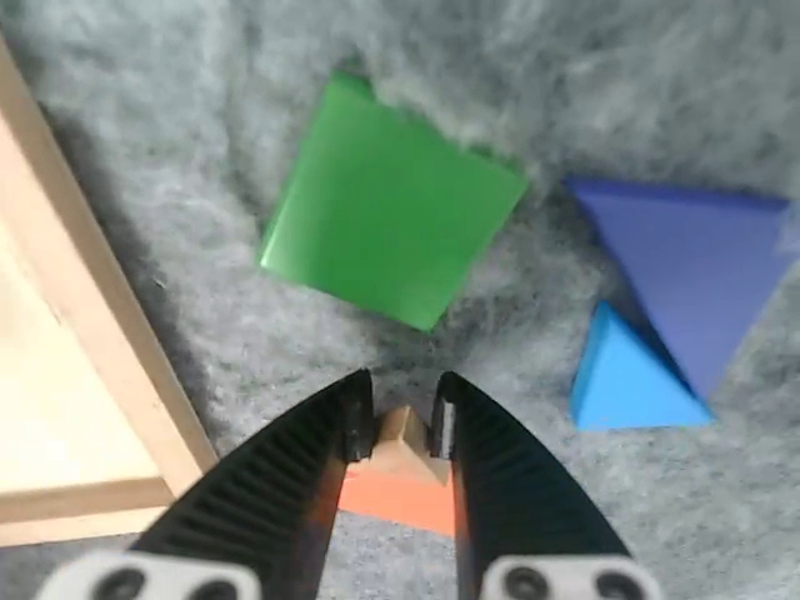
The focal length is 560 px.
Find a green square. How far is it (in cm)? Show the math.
Position in the image: (384, 218)
Endpoints: (295, 165), (477, 256)
Size in pixels = √((477 - 295)² + (256 - 165)²) = 203 px
Real size ≈ 3.5 cm
Distance from the camera = focal length × real size / size in pixels = 560 × 3.5 / 203 = 9.7 cm
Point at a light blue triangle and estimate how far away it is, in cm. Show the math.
Position in the image: (623, 388)
Endpoints: (586, 429), (659, 359)
Size in pixels = √((659 - 586)² + (429 - 359)²) = 101 px
Real size ≈ 2.4 cm
Distance from the camera = focal length × real size / size in pixels = 560 × 2.4 / 101 = 13.3 cm
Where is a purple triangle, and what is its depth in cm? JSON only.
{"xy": [695, 250], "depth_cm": 10.2}
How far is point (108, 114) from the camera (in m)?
0.092
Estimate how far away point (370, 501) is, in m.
0.150
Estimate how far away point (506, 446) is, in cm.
10.2
